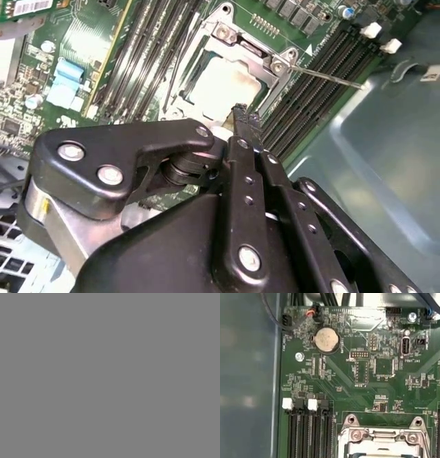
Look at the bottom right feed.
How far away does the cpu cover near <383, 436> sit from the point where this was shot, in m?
0.206m
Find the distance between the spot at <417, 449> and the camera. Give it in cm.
19.9cm
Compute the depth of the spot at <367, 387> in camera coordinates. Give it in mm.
218mm
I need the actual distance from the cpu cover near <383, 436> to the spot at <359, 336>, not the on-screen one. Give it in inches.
3.4in
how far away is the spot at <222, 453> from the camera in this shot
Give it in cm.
15.6cm
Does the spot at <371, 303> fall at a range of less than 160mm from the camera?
Nope
